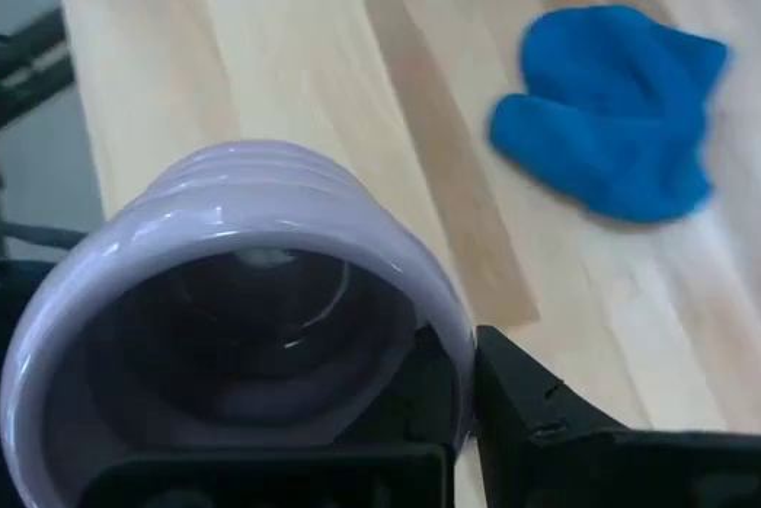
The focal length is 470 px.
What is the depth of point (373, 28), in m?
0.254
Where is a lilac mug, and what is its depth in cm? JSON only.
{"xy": [143, 336], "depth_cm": 12.8}
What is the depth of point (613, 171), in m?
0.305
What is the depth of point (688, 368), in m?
0.319
